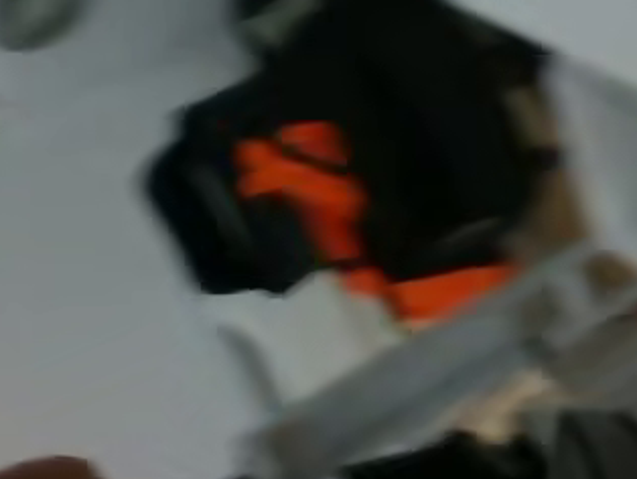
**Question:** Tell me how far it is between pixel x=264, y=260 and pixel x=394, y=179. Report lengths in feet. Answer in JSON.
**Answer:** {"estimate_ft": 1.7}

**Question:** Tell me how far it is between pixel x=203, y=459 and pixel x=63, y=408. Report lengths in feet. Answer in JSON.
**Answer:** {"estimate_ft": 1.5}

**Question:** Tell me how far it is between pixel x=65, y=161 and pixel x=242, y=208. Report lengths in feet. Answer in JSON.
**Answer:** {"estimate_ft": 2.9}

